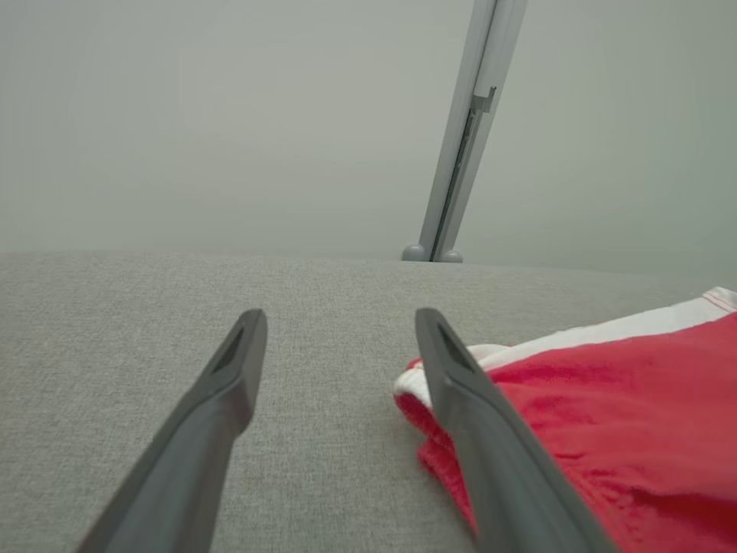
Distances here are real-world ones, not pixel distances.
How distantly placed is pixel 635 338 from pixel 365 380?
7.44 inches

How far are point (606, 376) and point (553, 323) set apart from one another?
7.0 cm

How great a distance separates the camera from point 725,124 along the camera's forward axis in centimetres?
62.6

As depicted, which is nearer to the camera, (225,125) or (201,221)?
(225,125)

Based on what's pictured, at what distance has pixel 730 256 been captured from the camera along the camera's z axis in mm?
773

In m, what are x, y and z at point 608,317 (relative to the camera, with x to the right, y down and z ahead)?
(0.192, 0.033, 0.306)

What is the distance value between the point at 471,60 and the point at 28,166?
2.240ft

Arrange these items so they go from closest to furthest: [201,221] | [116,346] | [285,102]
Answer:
[116,346], [285,102], [201,221]

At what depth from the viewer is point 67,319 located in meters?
0.225

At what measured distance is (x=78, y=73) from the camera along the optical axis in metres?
0.493

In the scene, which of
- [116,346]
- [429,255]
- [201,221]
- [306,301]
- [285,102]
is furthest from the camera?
[429,255]

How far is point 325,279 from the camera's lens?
31.1 cm

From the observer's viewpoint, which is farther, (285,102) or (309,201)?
(309,201)

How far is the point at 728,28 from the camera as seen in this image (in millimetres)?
550

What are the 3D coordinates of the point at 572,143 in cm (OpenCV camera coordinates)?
(32.5, -21.2, 61.8)

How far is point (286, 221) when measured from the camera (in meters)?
0.644

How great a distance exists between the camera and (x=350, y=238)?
677 millimetres

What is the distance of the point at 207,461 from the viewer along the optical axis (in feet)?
0.206

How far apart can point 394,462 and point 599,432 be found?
0.096 m

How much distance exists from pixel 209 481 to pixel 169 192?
0.628m

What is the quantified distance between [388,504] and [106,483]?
0.376ft

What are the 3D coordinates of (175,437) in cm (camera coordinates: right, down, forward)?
(-3.4, 2.8, 6.3)

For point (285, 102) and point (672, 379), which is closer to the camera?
point (672, 379)
